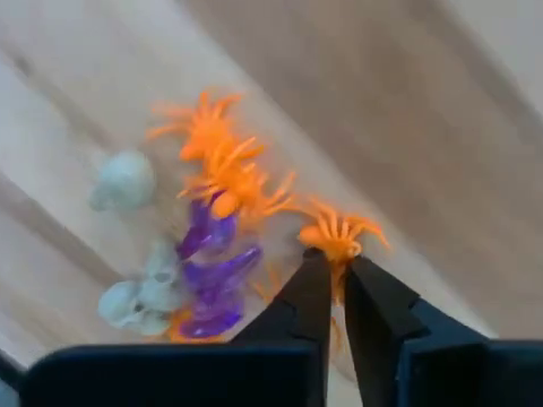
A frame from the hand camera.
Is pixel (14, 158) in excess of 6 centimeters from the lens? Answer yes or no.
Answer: Yes.
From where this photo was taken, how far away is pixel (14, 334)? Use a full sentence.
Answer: Measured from the camera, pixel (14, 334) is 17.8 centimeters away.
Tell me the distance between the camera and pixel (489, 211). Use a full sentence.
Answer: The distance between the camera and pixel (489, 211) comes out to 9.3 centimeters.
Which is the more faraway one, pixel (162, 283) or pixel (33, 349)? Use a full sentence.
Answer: In this photo, of pixel (162, 283) and pixel (33, 349), the more distant one is pixel (33, 349).
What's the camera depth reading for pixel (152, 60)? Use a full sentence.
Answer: The camera sees pixel (152, 60) at a depth of 10.2 centimeters.
